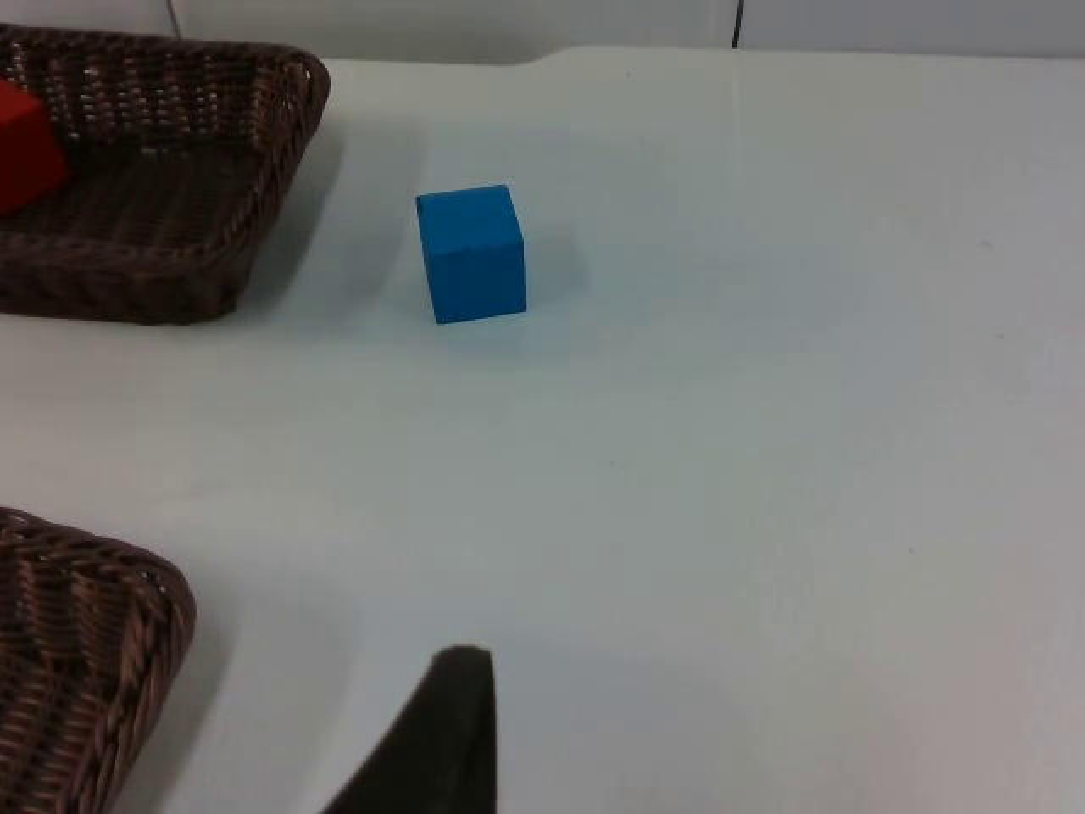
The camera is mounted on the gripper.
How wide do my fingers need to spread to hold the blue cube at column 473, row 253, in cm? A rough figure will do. 5 centimeters
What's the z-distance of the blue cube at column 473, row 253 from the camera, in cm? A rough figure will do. 51 centimeters
